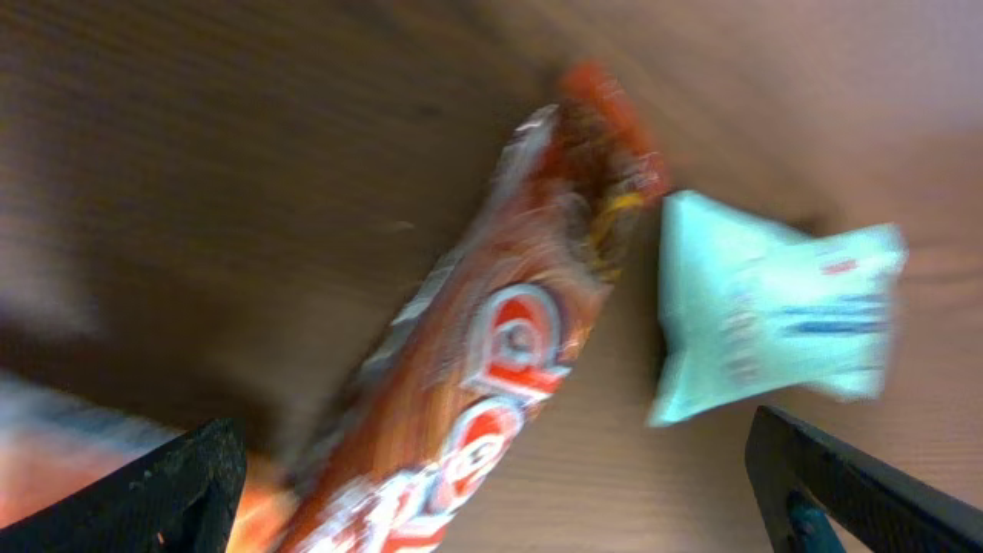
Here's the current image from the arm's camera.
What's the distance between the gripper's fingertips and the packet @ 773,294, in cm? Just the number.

16.6

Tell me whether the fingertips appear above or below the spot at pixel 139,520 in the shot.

above

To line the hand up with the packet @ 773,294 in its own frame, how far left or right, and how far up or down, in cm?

right 11.9, down 2.2

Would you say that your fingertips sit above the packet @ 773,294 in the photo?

no

